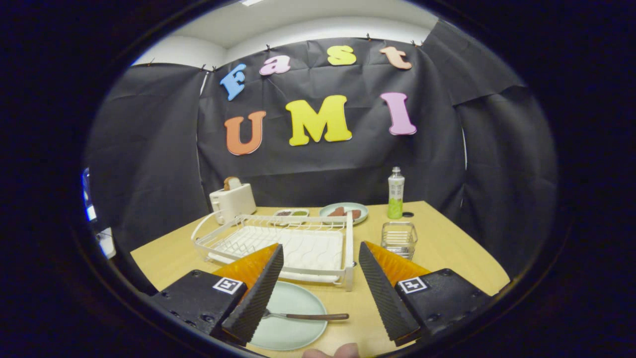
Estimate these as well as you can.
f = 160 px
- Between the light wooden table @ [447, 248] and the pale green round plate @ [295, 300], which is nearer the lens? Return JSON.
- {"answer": "pale green round plate"}
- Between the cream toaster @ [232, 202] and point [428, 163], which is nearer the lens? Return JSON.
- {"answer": "cream toaster @ [232, 202]"}
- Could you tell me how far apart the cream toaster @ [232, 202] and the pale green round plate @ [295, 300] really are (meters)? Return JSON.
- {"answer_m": 0.533}
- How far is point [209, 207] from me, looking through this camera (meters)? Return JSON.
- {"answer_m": 1.033}
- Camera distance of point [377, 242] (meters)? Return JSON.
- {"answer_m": 0.410}
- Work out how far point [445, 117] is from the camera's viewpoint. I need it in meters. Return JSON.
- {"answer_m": 0.667}
